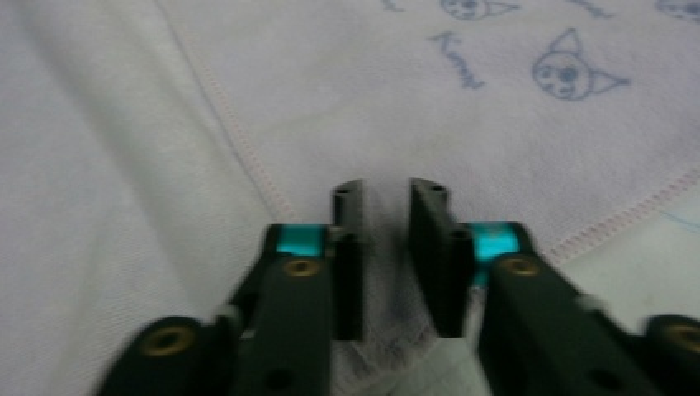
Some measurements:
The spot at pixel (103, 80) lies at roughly 0.16 meters from the camera.
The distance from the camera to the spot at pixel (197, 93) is 0.16 meters.
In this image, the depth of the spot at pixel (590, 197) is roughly 0.10 meters.
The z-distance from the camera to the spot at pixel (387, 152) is 0.12 meters.
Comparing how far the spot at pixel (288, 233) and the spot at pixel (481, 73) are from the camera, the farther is the spot at pixel (481, 73).
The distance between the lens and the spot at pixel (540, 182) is 0.10 meters.
